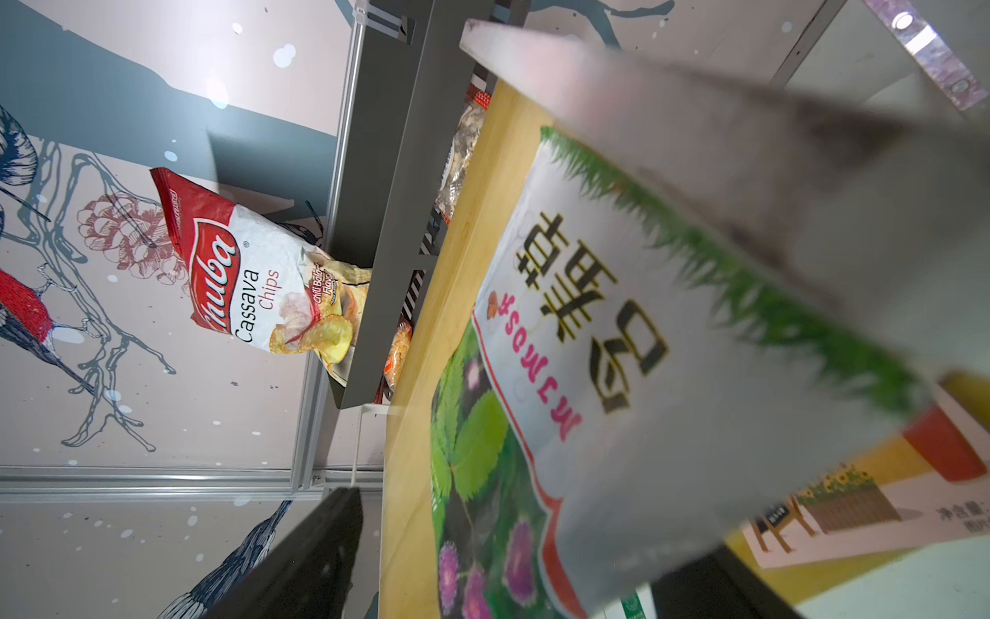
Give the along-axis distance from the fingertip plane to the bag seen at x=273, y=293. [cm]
25.6 cm from the fingertips.
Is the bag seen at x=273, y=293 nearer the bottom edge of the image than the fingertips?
No.
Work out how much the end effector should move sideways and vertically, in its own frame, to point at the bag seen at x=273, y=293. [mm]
Go 230 mm left and 59 mm down.
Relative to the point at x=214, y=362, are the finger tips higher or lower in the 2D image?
The finger tips are lower in the 2D image.
